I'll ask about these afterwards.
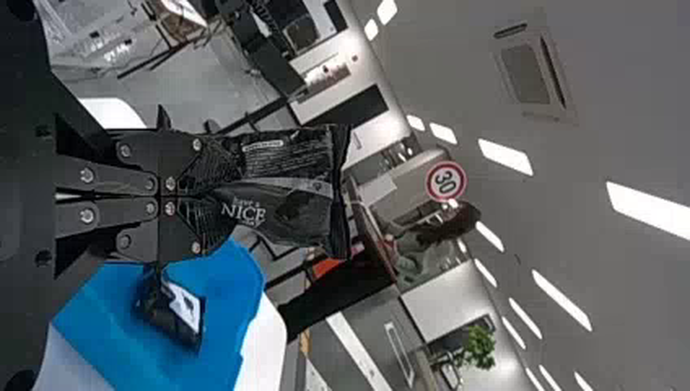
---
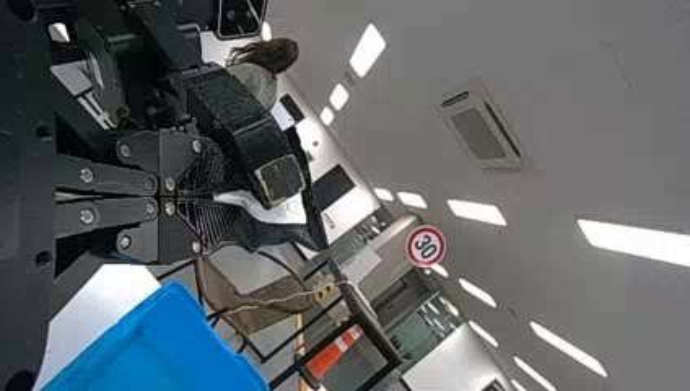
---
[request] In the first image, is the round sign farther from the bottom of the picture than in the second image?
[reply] yes
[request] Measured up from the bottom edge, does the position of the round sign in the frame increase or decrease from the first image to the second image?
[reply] decrease
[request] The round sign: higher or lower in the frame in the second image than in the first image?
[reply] lower
